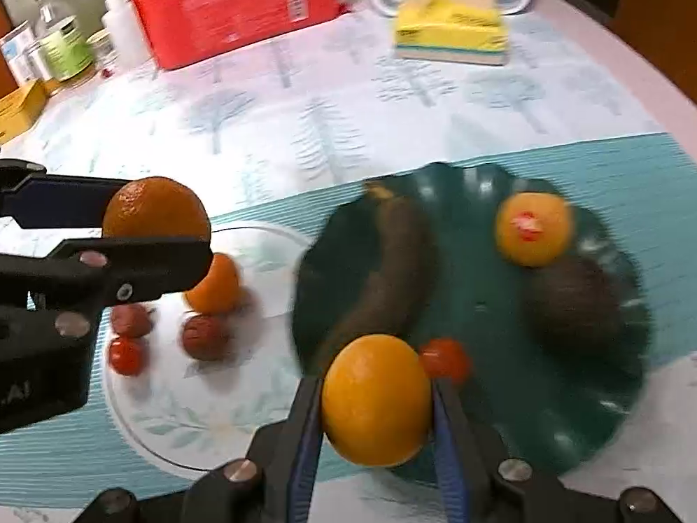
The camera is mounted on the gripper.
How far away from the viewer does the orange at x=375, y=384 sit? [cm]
10.6 centimetres
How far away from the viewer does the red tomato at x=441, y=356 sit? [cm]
23.3 centimetres
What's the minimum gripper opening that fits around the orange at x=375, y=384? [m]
0.029 metres
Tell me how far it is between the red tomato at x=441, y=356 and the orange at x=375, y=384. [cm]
13.4 centimetres
